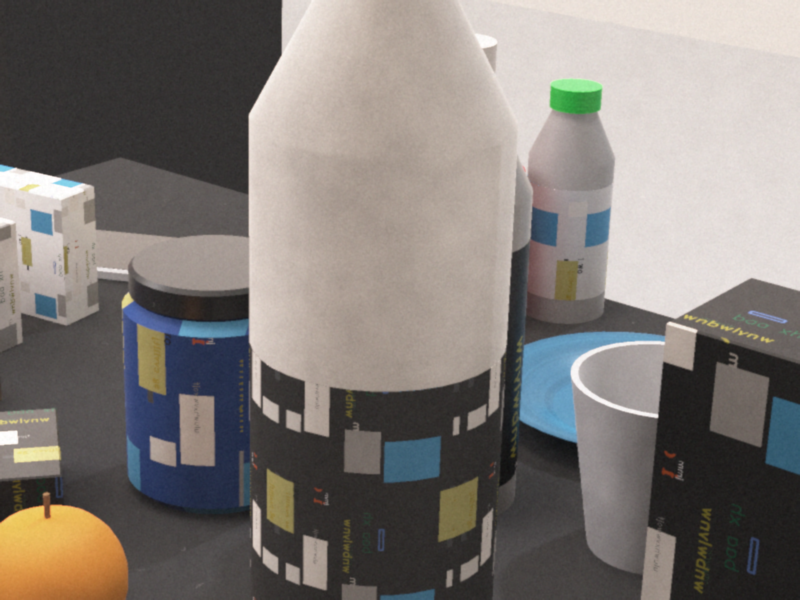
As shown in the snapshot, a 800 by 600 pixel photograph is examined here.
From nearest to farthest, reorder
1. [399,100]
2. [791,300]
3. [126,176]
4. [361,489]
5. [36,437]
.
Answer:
1. [399,100]
2. [361,489]
3. [791,300]
4. [36,437]
5. [126,176]

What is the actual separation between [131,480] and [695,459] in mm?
299

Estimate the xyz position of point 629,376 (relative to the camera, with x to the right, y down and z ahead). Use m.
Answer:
(0.105, 0.035, 0.780)

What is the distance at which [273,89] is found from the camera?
21.31 inches

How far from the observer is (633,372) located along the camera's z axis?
0.780 metres

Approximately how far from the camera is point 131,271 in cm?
76.8

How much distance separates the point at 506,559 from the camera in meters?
0.756

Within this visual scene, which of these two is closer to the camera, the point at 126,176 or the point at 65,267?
the point at 65,267

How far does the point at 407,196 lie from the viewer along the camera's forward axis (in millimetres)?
522

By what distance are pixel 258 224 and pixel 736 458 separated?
7.44 inches

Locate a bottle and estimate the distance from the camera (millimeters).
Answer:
(570,207), 988 millimeters

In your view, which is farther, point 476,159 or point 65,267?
point 65,267

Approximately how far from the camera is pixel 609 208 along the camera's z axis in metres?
1.004

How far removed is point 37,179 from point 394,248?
0.511 metres

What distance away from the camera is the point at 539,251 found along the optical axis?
3.298 ft

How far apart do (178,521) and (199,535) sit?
1.6 cm

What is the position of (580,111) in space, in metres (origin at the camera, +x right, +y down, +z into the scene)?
(0.103, -0.108, 0.978)

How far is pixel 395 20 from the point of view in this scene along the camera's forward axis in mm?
522
